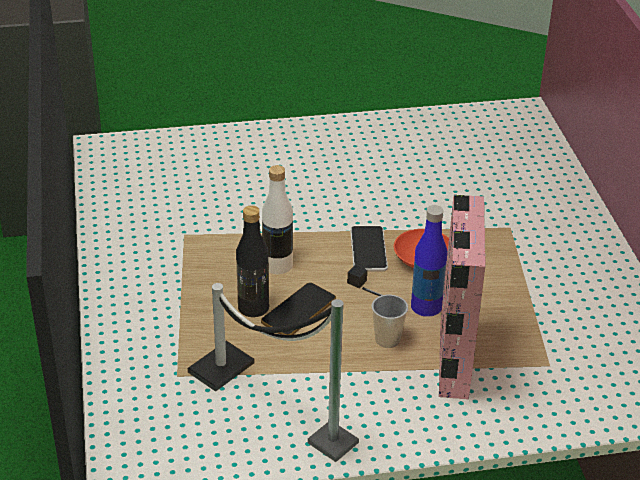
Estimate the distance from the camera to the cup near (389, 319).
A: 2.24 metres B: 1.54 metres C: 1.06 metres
A
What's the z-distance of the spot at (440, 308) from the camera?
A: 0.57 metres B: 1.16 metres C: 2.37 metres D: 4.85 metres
C
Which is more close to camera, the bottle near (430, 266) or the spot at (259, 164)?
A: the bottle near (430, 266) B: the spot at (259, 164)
A
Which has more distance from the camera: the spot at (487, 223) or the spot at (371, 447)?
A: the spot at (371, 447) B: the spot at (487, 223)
B
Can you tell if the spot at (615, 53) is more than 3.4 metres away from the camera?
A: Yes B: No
B
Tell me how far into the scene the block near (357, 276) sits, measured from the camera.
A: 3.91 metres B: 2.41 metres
B
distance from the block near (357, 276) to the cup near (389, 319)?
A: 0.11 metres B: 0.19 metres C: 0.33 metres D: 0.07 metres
B
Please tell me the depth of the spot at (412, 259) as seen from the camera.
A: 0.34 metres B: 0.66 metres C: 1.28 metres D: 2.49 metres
D
